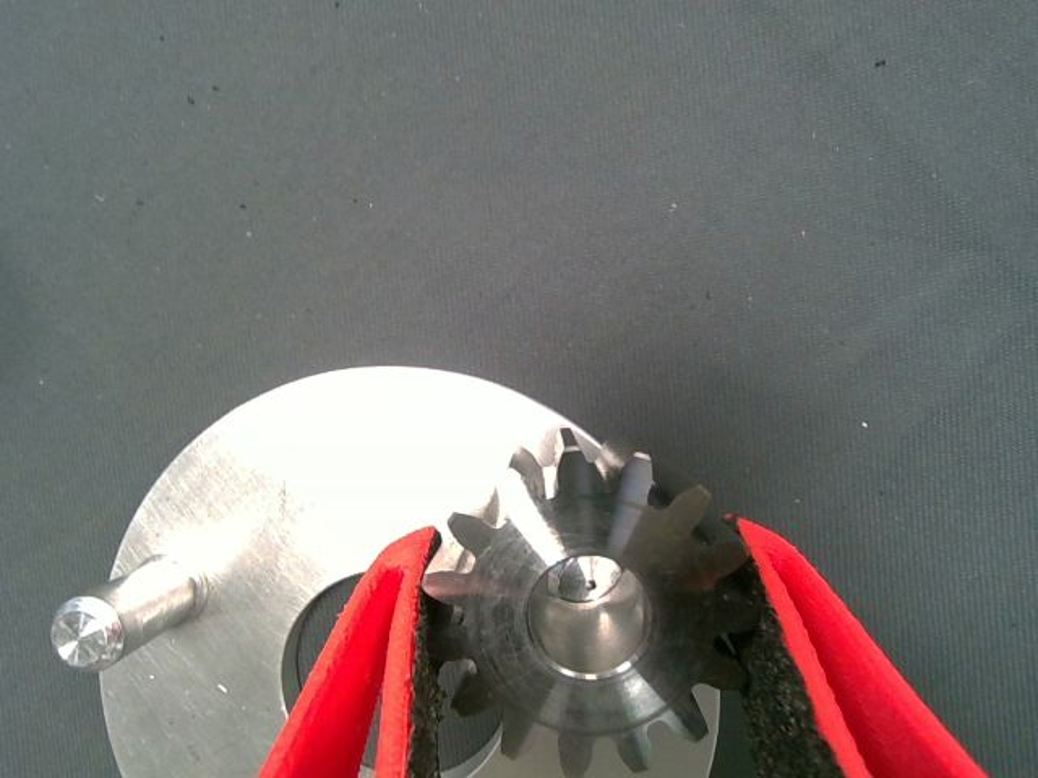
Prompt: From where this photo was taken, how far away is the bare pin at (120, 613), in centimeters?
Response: 11.3 centimeters

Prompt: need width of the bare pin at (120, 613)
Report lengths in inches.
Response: 0.5 inches

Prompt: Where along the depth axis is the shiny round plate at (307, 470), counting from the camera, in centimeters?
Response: 13.0 centimeters

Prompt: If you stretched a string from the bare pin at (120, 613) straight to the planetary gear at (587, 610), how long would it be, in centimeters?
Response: 8.9 centimeters

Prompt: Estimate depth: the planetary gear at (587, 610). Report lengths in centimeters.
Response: 7.8 centimeters

